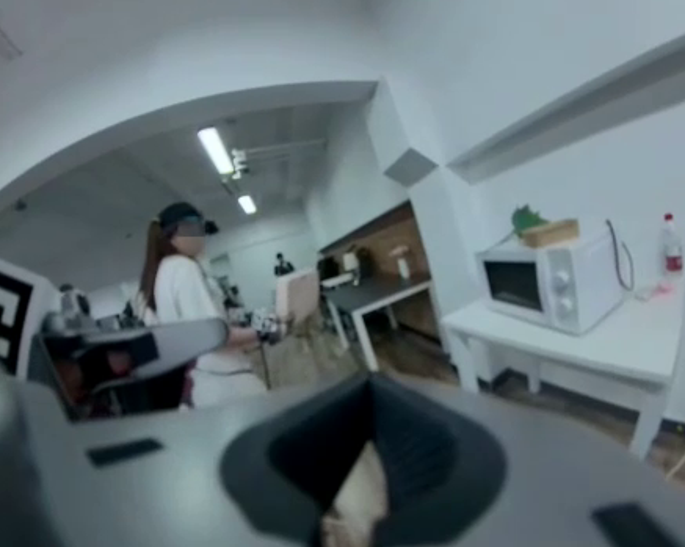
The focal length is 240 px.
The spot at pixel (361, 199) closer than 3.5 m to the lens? Yes
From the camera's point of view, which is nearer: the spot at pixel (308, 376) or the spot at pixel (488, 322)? The spot at pixel (488, 322) is nearer the lens.
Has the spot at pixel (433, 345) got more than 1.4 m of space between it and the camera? Yes
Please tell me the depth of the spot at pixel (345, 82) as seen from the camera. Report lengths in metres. Estimated at 1.18 m.
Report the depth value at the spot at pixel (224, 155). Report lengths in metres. Somewhere near 3.01 m.
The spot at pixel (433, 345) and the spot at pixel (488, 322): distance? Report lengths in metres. Around 1.69 m, point to point.
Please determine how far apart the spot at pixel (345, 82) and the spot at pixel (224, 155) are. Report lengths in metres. Around 2.56 m.
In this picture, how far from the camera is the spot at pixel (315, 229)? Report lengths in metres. Around 6.09 m.
